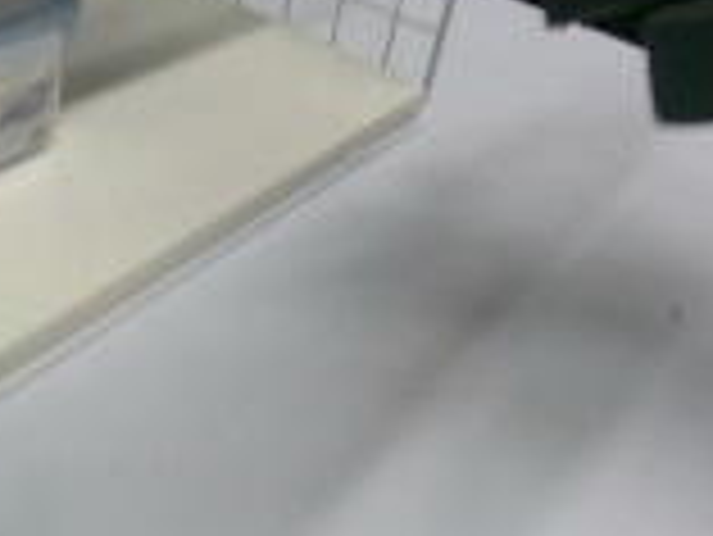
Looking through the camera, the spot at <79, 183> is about 30.4 cm away.
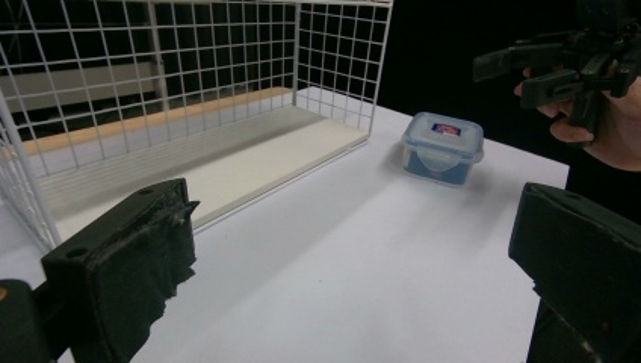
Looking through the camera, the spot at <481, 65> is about 34.1 cm away.
